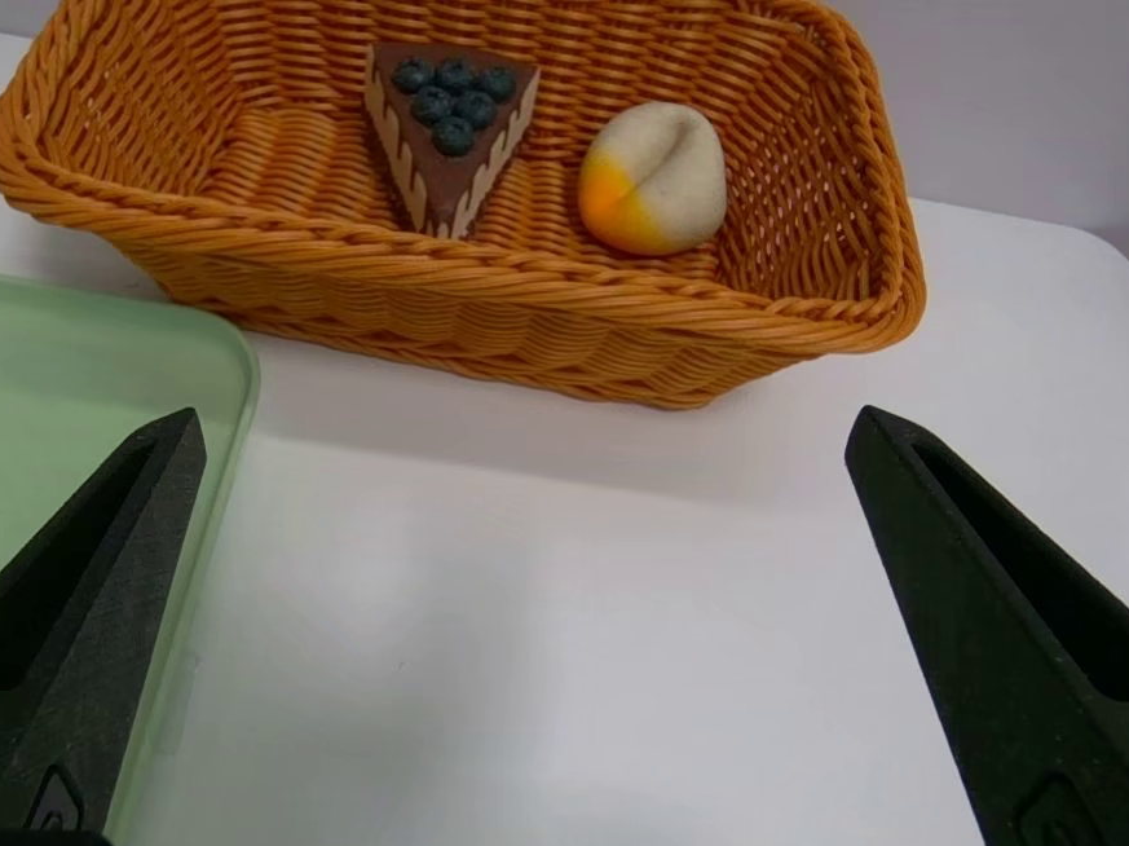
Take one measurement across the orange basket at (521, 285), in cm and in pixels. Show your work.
True size ≈ 28.7 cm
Edges: (9, 205), (909, 205)
Apparent size = 909 - 9 = 900 px
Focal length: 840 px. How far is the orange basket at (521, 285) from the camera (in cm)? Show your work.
Depth = focal length × true size / apparent size = 840 × 28.7 / 900 = 26.8 cm
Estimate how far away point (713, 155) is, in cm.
33.7
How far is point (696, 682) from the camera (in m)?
0.278
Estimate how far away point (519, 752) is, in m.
0.259
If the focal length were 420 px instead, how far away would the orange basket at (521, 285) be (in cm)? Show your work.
Depth = focal length × true size / apparent size = 420 × 28.7 / 900 = 13.4 cm
